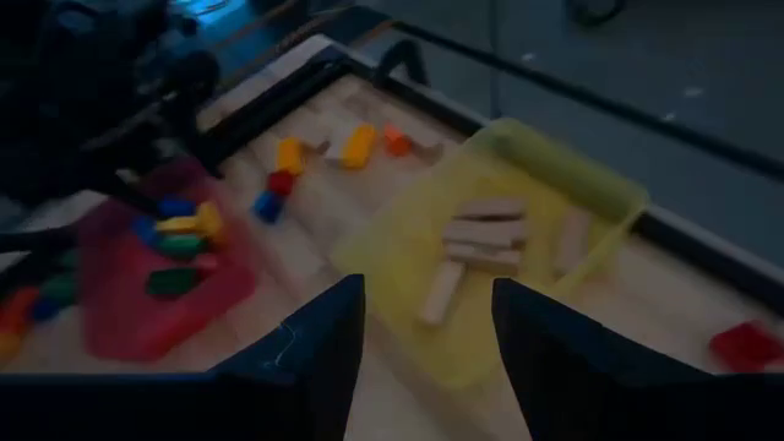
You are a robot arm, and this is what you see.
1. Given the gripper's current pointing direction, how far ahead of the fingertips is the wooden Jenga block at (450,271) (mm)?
277 millimetres
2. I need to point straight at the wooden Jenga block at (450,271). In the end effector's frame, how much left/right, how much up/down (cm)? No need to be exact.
5 centimetres right; 14 centimetres down
